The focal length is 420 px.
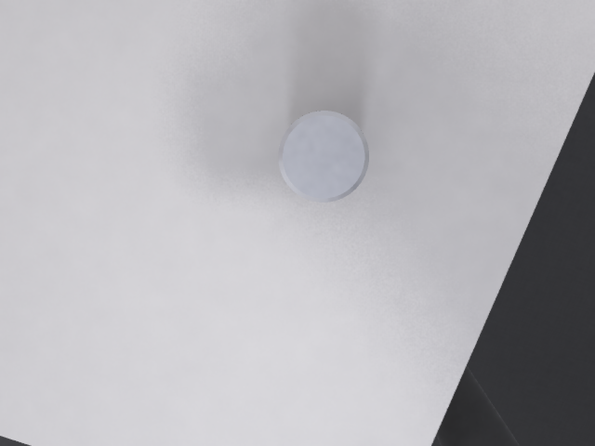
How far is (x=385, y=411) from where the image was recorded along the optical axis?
0.499 meters

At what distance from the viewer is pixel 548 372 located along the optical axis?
1188 millimetres

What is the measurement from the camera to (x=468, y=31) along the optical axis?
1.373ft

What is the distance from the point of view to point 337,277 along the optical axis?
472 mm

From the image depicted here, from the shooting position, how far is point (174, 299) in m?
0.488

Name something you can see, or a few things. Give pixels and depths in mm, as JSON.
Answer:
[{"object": "can", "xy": [323, 156], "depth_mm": 340}]

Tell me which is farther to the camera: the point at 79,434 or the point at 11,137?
the point at 79,434

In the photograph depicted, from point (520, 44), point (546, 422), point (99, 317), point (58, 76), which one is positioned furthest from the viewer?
point (546, 422)

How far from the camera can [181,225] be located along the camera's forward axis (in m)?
0.471

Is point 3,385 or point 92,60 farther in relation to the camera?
point 3,385

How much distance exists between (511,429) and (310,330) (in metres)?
1.068

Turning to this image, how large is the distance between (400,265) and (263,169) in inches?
7.18

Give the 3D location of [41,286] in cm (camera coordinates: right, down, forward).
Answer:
(-29.9, 7.4, 49.4)

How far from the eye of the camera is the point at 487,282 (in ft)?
1.522

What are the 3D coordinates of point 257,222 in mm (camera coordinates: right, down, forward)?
(-44, -1, 466)

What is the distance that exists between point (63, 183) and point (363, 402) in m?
0.423

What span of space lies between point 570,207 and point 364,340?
35.50 inches

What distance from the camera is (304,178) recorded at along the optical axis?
34.4cm
